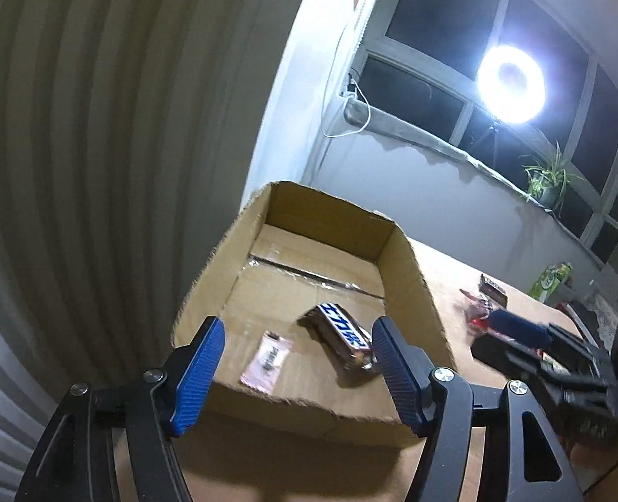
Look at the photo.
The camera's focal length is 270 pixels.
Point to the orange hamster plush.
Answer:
I can't spot any orange hamster plush.
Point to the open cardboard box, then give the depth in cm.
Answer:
(410,265), 26.5 cm
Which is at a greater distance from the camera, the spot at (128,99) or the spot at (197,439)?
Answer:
I think the spot at (128,99).
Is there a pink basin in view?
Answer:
no
